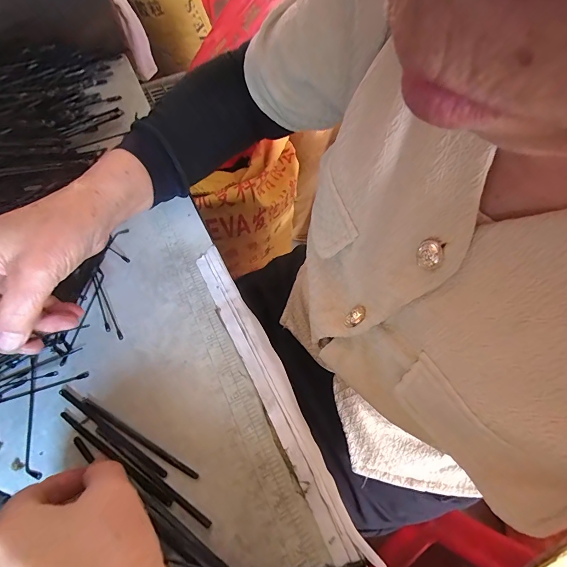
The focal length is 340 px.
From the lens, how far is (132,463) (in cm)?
22.2

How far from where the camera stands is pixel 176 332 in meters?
0.269

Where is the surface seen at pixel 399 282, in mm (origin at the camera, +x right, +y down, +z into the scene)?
(72, -1, 208)

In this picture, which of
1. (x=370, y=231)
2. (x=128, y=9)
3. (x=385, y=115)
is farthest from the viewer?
(x=128, y=9)

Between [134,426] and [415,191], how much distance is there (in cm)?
23.9

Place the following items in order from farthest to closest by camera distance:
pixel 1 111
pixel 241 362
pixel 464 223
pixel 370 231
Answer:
1. pixel 1 111
2. pixel 241 362
3. pixel 370 231
4. pixel 464 223

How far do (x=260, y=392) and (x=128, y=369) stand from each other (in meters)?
0.101

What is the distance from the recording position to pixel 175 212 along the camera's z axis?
12.89 inches

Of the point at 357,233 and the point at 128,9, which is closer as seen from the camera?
the point at 357,233

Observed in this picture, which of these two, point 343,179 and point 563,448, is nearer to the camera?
point 563,448

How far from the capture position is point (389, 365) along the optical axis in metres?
0.224

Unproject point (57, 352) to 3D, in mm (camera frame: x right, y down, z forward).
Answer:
(-174, 53, 260)

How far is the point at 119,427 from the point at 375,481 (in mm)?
247

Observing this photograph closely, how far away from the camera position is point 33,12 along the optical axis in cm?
38.5

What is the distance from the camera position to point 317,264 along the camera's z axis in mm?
284

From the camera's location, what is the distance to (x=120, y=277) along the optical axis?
0.964 ft

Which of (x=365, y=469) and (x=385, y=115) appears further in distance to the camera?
(x=365, y=469)

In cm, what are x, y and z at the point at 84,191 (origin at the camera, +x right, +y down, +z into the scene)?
(-13.7, -6.4, 23.3)

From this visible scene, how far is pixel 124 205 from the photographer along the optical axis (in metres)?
0.257

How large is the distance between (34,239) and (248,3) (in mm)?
696

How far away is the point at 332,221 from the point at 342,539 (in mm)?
205

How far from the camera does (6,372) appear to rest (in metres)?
0.249

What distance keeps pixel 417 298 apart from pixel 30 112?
401 millimetres
